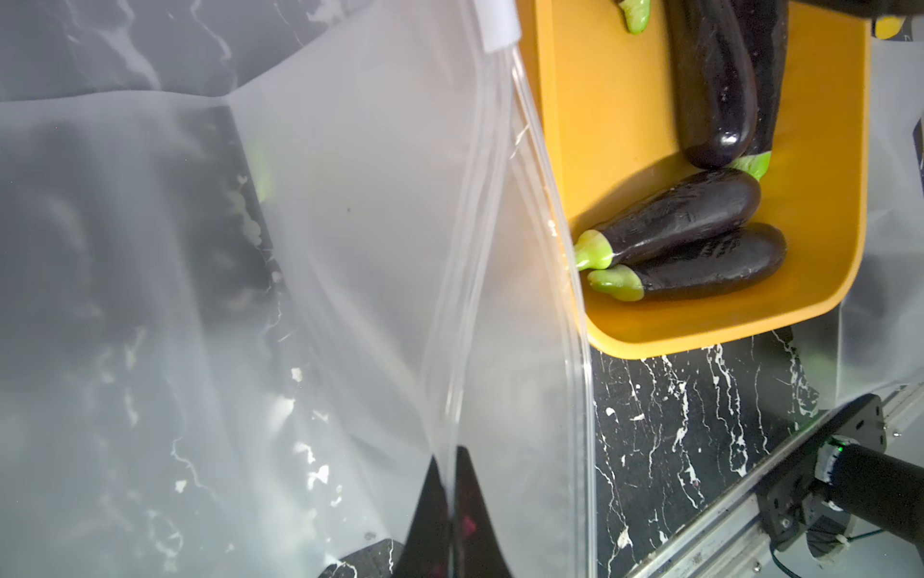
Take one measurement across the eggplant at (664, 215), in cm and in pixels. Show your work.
True size ≈ 3.5 cm
Opposite edges: (657, 193), (675, 246)
Size in pixels = √((675 − 657)² + (246 − 193)²) = 56 px
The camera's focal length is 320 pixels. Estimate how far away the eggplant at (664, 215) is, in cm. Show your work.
Distance = focal length × true size ÷ size in pixels = 320 × 3.5 ÷ 56 = 20.0 cm
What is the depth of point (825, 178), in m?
0.225
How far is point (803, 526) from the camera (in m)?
0.329
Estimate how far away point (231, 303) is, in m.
0.168
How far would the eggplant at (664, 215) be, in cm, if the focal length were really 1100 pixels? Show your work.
Distance = focal length × true size ÷ size in pixels = 1100 × 3.5 ÷ 56 = 68.8 cm
